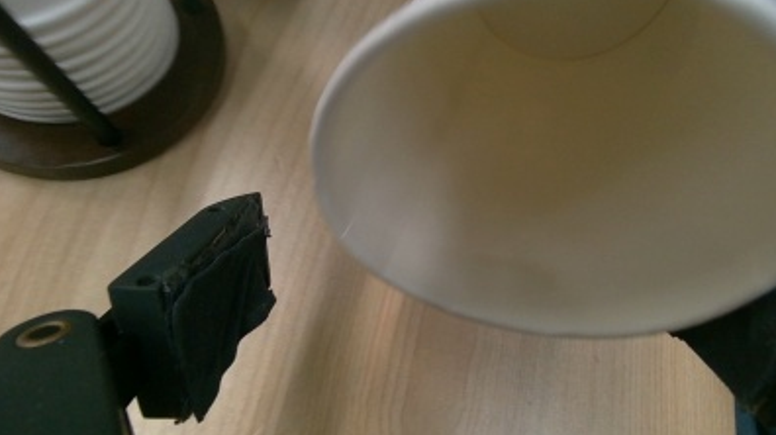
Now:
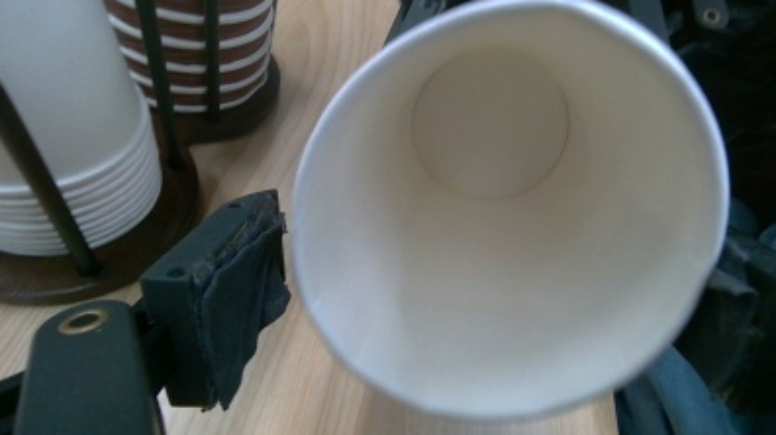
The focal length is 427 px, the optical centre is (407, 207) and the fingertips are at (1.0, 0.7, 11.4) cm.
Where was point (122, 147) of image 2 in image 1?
out of view
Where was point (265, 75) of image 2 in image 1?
out of view
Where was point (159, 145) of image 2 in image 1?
out of view
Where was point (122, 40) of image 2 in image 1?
out of view
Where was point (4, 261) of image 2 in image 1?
[13, 128]
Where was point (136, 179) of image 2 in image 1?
[137, 21]
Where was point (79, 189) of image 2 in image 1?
[59, 31]
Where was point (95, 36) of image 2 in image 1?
out of view
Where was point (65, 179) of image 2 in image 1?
[32, 17]
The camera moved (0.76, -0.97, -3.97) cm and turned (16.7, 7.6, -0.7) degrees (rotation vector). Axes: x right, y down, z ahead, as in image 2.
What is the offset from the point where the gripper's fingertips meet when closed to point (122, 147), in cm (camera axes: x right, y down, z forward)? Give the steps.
Same point in image 1: out of view, so can't triangulate
Estimated depth ≈ 16.1 cm
Right of the camera ≈ -10.9 cm
Down from the camera ≈ -2.3 cm
From the fingertips = (right, down, depth) − fingertips = (-10.9, -2.3, 16.1) − (1.0, 0.7, 11.4) = (-11.9, -3.0, 4.7) cm
Would the fingertips close on that exact spot? no
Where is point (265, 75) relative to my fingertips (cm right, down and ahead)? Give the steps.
Same point in image 1: out of view, so can't triangulate
Estimated depth ≈ 26.3 cm
Right of the camera = (x − centre x) × depth ÷ focal length = (265 − 407) × 26.3 ÷ 427 = -8.7 cm
Down from the camera = (y − centre y) × depth ÷ focal length = (75 − 207) × 26.3 ÷ 427 = -8.1 cm
From the fingertips = (right, down, depth) − fingertips = (-8.7, -8.1, 26.3) − (1.0, 0.7, 11.4) = (-9.7, -8.8, 14.9) cm
Would the fingertips close on that exact spot? no
